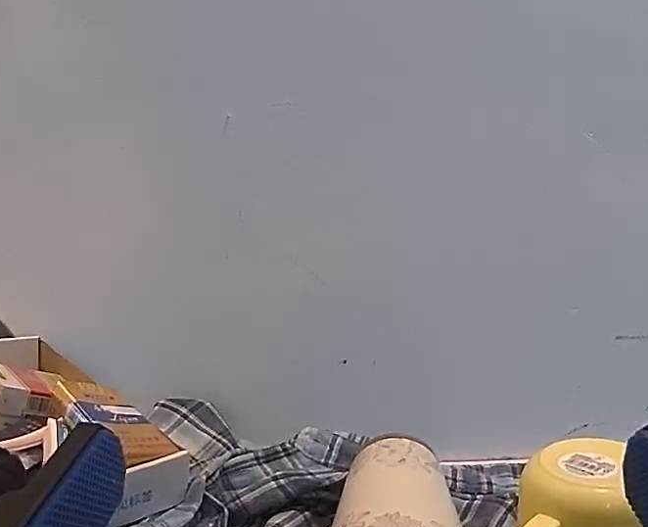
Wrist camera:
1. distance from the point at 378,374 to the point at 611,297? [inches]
8.5 inches.
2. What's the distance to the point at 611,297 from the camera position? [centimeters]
48.4 centimeters.
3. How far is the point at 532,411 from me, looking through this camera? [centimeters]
50.1 centimeters.
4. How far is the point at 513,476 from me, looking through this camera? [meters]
0.453 meters.
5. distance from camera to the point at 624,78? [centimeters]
45.9 centimeters.
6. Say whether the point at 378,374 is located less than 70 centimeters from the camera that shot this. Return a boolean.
True
